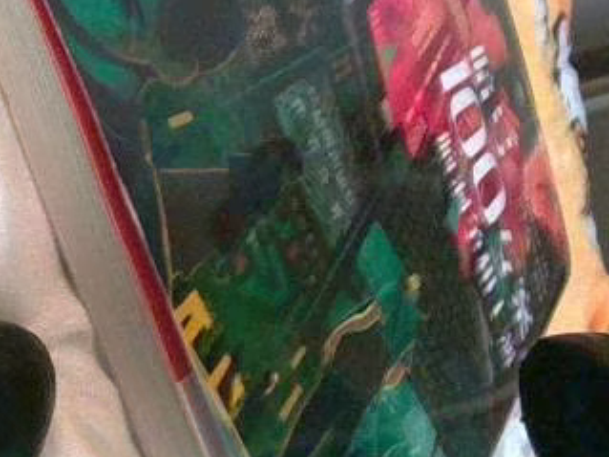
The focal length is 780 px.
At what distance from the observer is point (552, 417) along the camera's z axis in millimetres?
96

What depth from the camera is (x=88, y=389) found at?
0.348 ft

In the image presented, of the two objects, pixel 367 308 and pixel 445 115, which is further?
pixel 445 115

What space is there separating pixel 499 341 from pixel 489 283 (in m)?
0.02

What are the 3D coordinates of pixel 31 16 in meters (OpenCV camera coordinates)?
(-0.034, -0.027, 0.096)

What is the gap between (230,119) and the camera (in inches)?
4.56

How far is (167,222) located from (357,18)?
77mm

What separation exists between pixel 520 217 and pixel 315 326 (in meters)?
0.13

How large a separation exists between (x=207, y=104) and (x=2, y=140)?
0.03 m

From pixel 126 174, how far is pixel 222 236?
0.058ft

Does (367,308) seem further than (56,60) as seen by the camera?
Yes

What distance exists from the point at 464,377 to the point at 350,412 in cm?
5.7

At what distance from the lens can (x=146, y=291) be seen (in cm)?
10.2

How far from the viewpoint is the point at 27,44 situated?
9.7cm

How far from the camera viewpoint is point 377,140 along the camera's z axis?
15.7 cm

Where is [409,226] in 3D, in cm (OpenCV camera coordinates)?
(2.2, 0.0, 16.6)

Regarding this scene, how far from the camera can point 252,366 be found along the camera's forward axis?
0.11 metres

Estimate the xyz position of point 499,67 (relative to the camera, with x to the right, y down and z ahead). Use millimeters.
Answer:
(59, -49, 250)

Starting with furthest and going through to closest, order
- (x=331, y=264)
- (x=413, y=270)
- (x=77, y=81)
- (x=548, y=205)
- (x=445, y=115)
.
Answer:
(x=548, y=205) → (x=445, y=115) → (x=413, y=270) → (x=331, y=264) → (x=77, y=81)

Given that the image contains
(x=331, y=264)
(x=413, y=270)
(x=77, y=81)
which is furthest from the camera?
(x=413, y=270)

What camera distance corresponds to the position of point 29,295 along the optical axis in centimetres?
10.2

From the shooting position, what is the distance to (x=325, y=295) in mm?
132

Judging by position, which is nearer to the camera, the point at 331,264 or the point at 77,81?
the point at 77,81
